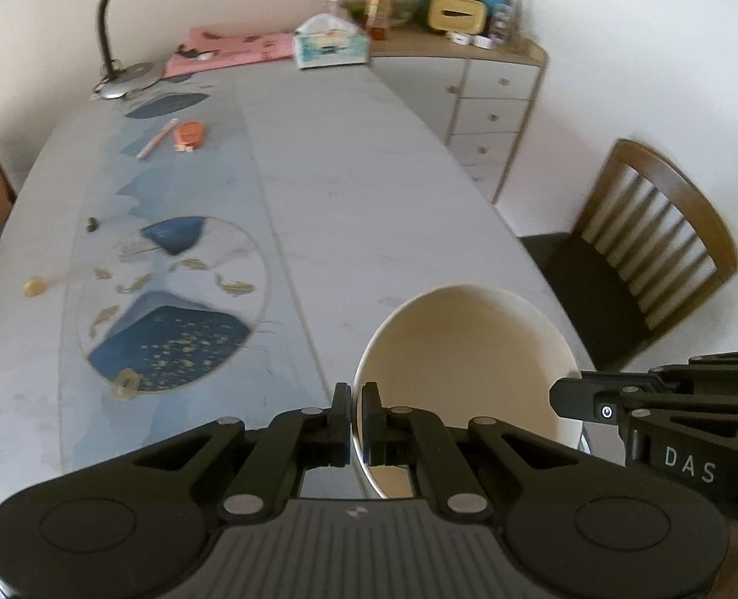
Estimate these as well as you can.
**Question:** need distance the tissue box at (330, 43) to the desk lamp at (131, 78)
Answer in a sentence.
**Answer:** Measured point to point, the tissue box at (330, 43) and the desk lamp at (131, 78) are 50.9 cm apart.

**Question:** What is the depth value of the white bowl at (467, 364)? Answer in a sentence.
**Answer:** The camera is separated from the white bowl at (467, 364) by 18.1 cm.

**Question:** What's the range from the camera to the tissue box at (330, 43)? Answer in a sentence.
**Answer:** The camera sees the tissue box at (330, 43) at a depth of 72.0 cm.

**Question:** In this picture, how far from the camera is the desk lamp at (131, 78)? Answer in a sentence.
**Answer:** The desk lamp at (131, 78) sits 70.2 cm from the camera.

**Question:** The table at (340, 175) is how far from the camera? Answer in a sentence.
**Answer:** Looking through the camera, the table at (340, 175) is about 53.2 cm away.

**Question:** Estimate the camera's range to the spot at pixel (293, 381). Answer in a sentence.
**Answer:** Measured from the camera, the spot at pixel (293, 381) is 35.3 cm away.

**Question:** How much farther off is the spot at pixel (494, 441) than the spot at pixel (356, 523)? Answer in a sentence.
**Answer:** Seen from the camera, the spot at pixel (494, 441) lies further off than the spot at pixel (356, 523) by about 2.8 cm.

